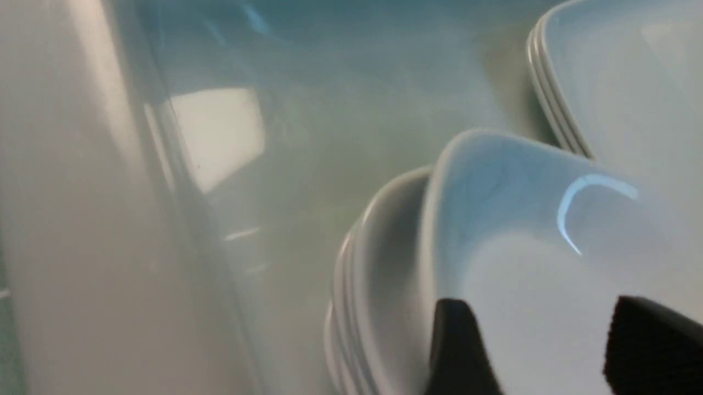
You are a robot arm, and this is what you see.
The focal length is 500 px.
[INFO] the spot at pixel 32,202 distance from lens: 22 centimetres
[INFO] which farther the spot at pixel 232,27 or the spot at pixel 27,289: the spot at pixel 232,27
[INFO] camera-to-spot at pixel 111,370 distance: 20 centimetres
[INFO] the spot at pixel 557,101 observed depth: 28 centimetres
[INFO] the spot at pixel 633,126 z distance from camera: 30 centimetres
